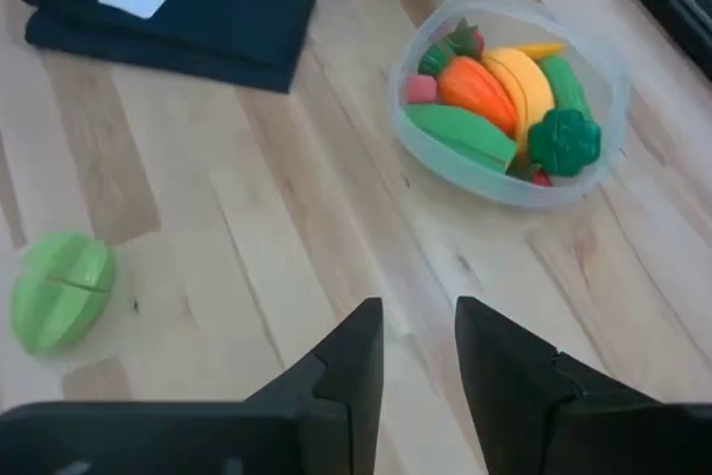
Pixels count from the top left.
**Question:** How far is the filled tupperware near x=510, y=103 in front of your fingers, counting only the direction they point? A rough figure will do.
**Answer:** 0.25 metres

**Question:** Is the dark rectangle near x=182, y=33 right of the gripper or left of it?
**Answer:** left

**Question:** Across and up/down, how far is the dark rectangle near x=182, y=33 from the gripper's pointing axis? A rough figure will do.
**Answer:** 0.18 metres left, then 0.09 metres up

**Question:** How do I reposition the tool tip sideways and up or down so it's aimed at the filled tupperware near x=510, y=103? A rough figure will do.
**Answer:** 0.09 metres right, then 0.04 metres up

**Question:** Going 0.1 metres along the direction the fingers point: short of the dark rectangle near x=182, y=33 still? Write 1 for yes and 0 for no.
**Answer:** 1

